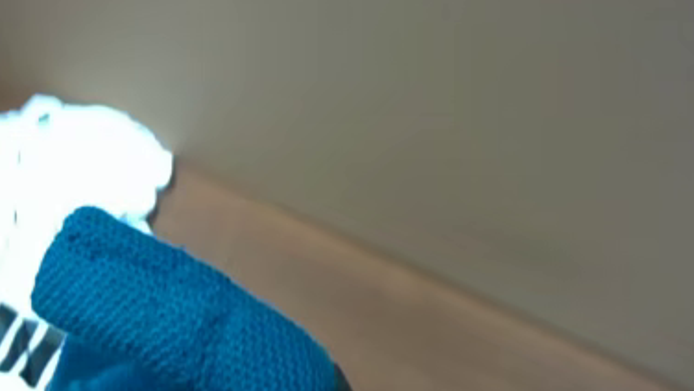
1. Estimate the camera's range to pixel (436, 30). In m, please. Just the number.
0.536
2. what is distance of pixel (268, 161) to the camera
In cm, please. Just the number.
70.3
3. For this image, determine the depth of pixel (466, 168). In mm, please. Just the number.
637
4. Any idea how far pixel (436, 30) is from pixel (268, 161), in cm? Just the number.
26.3
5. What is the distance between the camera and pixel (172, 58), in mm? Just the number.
634
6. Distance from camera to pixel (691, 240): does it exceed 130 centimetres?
No
